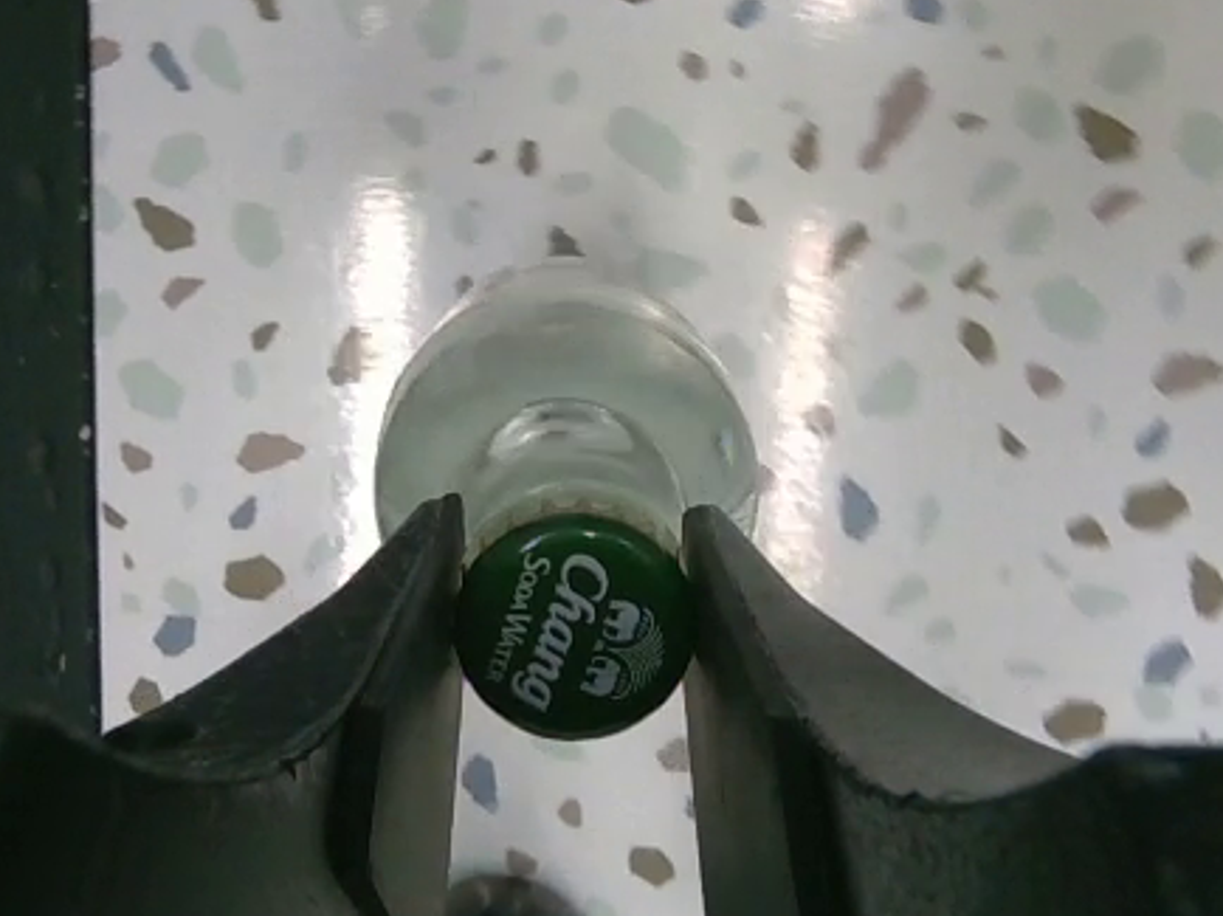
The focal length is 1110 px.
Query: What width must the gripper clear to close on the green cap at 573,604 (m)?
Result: 0.021 m
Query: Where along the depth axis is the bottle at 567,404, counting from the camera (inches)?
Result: 6.5 in
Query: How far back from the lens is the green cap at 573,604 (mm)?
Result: 117 mm
